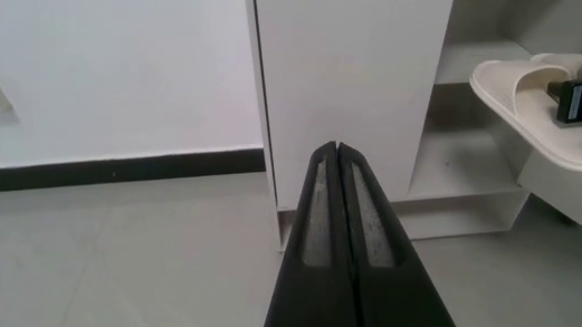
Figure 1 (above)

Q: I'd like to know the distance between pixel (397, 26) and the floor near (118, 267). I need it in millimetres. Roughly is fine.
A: ~498 mm.
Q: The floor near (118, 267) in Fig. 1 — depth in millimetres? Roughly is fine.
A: ~544 mm.
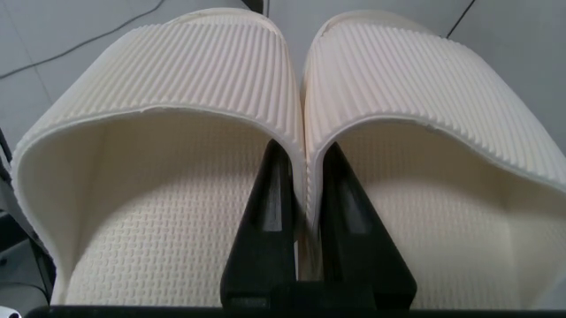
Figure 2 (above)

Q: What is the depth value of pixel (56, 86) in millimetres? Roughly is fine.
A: ~668 mm.
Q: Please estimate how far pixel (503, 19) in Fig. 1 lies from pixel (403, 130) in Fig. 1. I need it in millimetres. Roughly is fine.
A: ~263 mm.
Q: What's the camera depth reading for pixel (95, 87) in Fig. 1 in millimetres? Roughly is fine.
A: ~550 mm.
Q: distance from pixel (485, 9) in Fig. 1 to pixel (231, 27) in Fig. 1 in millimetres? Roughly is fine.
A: ~361 mm.
